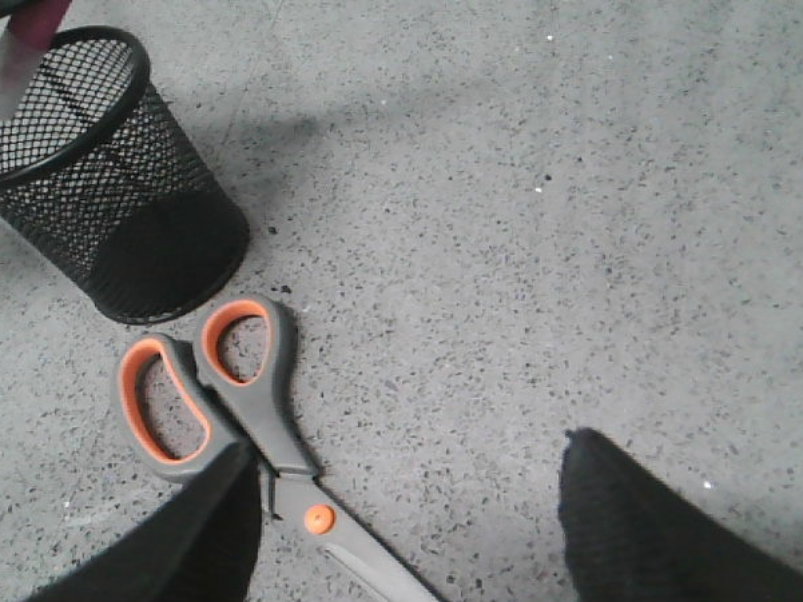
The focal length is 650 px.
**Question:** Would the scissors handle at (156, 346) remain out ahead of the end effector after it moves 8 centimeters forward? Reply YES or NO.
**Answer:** YES

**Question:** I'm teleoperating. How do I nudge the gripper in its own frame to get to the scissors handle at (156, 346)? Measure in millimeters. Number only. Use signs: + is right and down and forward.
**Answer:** [-108, 43, 158]

